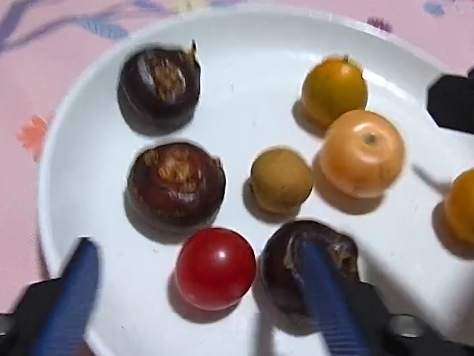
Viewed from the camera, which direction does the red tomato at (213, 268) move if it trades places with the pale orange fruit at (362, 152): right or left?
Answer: right
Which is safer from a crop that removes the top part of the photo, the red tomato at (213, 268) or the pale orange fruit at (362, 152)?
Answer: the red tomato
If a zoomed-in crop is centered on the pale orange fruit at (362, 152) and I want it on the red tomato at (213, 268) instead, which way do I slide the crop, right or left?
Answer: left
